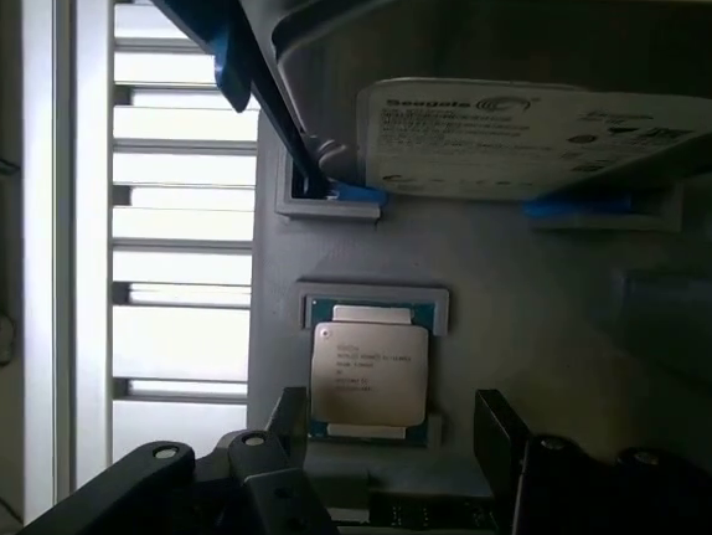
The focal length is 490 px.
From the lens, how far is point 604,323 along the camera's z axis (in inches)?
7.45

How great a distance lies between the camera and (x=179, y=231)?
198mm

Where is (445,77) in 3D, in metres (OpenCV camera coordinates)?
(0.012, -0.025, 0.065)

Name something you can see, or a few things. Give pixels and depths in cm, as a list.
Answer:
- cpu (371,370): 17.8 cm

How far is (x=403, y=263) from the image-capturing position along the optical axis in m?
0.189

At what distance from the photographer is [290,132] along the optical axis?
10.7 centimetres

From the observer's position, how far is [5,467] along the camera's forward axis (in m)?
1.053

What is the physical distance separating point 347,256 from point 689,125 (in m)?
0.124

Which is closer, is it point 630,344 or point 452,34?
point 452,34

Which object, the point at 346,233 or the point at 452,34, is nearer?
the point at 452,34

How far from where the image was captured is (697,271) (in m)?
0.187

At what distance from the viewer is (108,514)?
0.248 ft

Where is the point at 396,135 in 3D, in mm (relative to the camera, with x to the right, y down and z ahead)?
(8, -26, 96)

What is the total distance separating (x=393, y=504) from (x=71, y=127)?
0.199m

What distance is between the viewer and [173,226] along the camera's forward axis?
19.8cm

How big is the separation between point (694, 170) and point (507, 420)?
0.076m

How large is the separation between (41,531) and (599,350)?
185 millimetres
